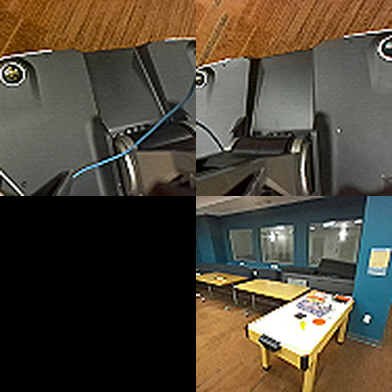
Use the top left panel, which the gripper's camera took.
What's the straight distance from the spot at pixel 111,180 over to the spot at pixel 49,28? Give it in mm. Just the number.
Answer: 648
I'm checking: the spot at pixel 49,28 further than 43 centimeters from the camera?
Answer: Yes.
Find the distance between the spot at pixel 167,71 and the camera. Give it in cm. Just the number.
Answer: 53.8
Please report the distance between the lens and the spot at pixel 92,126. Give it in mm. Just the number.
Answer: 429
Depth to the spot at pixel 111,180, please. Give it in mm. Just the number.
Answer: 384
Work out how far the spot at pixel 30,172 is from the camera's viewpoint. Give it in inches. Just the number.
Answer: 15.3
